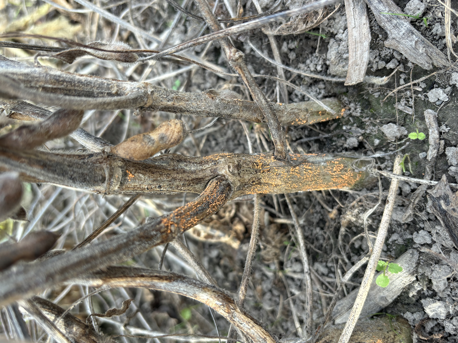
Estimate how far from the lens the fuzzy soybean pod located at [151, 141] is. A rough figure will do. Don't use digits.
Seventeen centimetres.
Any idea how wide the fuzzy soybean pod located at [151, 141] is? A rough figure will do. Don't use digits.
One centimetre.
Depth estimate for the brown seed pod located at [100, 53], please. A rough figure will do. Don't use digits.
Nineteen centimetres.
